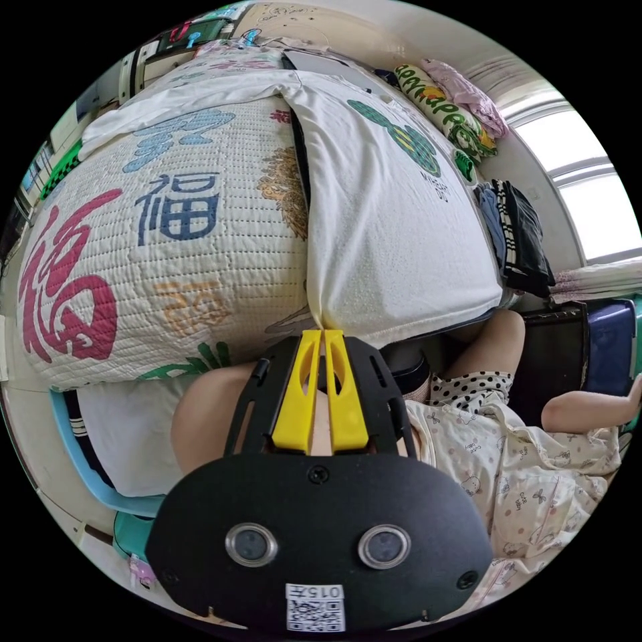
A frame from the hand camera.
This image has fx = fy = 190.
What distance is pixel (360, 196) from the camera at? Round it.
0.27 m
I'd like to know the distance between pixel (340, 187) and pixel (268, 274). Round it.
0.19 m
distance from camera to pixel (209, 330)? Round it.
0.26 m
